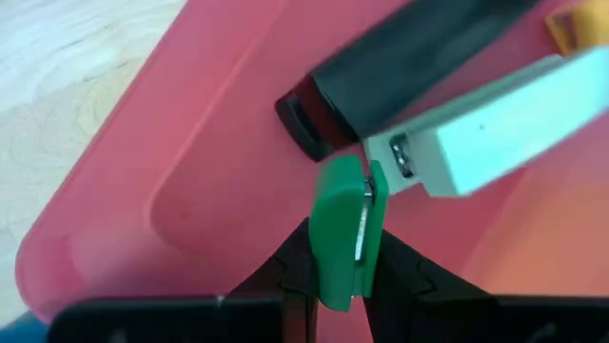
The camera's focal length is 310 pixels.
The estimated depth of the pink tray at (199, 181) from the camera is 6.0 in.
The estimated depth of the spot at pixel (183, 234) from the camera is 6.1 in.
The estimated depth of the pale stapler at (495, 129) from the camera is 4.5 in.
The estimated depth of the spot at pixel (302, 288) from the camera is 2.4 in.
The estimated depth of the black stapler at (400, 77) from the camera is 4.2 in.
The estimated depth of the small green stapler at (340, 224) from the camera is 2.9 in.
